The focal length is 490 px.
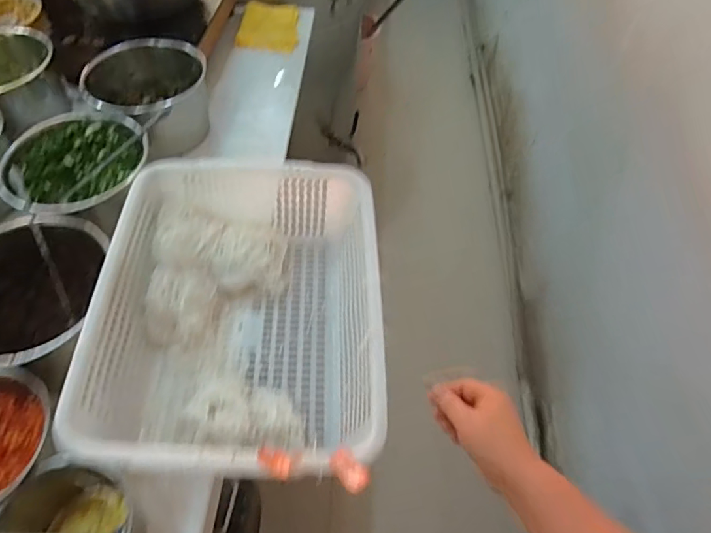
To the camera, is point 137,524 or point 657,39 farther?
point 657,39

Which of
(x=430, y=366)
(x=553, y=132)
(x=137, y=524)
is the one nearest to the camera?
(x=137, y=524)

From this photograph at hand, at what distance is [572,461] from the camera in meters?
1.34

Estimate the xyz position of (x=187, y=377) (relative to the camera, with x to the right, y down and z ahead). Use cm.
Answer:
(-22.7, 15.0, 64.4)

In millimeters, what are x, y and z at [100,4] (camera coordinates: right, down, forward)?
(-550, -567, 1017)

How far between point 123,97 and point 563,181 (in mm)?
1149

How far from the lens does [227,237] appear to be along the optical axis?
70.8 centimetres

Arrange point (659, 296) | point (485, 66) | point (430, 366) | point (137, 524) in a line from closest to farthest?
point (137, 524) < point (659, 296) < point (430, 366) < point (485, 66)

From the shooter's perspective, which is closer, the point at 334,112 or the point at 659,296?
the point at 659,296

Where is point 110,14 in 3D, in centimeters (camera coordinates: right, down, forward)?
(-54.0, -55.4, 103.8)

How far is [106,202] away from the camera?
0.76m

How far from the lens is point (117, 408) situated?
0.57 metres

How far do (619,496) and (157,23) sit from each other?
1.43m

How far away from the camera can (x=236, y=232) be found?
71.7 cm

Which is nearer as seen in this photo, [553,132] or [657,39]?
[657,39]

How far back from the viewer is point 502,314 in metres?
1.70

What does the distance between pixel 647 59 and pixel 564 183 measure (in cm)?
38.9

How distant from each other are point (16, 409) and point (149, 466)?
8.74 inches

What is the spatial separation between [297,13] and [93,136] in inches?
26.72

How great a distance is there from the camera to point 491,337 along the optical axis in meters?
1.68

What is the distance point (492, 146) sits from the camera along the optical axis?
2.18 metres

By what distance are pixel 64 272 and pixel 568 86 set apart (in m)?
1.48

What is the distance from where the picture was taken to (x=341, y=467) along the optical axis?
0.49 metres
